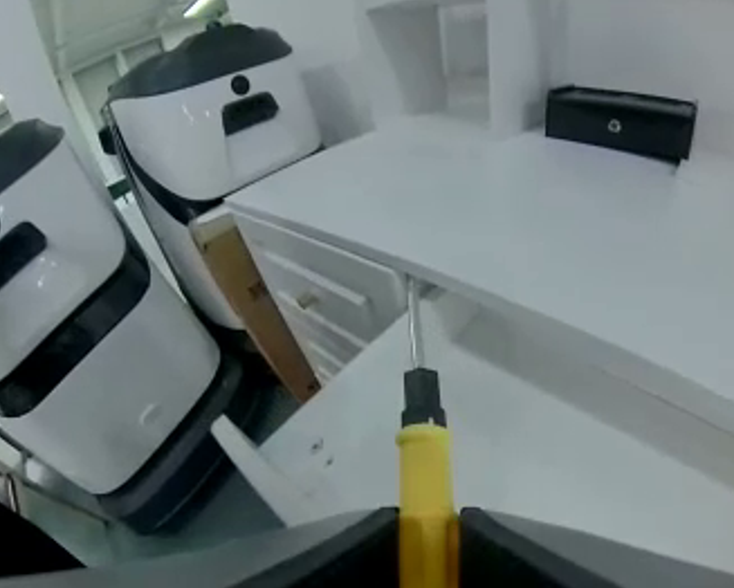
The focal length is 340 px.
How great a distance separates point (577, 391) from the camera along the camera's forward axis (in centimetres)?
27.6

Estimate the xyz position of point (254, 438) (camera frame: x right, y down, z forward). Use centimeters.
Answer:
(-38.0, 45.7, 104.1)

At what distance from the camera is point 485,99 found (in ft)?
2.269

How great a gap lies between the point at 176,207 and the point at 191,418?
0.577 m

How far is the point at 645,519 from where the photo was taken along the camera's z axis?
0.171 m

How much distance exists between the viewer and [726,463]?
0.172 metres

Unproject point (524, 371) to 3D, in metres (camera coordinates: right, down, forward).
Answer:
(0.158, 0.076, 0.310)

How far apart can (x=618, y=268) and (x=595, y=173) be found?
22.3cm

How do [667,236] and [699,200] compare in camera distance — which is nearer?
[667,236]

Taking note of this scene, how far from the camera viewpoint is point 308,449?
25.8 cm

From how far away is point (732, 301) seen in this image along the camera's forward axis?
17.3 cm

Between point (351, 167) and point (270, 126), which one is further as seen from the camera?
point (270, 126)

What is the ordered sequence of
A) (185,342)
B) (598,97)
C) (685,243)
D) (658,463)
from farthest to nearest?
(185,342)
(598,97)
(685,243)
(658,463)

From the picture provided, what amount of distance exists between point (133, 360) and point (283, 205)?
598 mm

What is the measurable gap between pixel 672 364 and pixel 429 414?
0.553 ft

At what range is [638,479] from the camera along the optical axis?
196 millimetres

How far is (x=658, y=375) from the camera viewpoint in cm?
15.7

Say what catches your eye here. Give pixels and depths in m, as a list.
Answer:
- drawer [611,456]: 0.218 m
- screwdriver [427,557]: 0.086 m
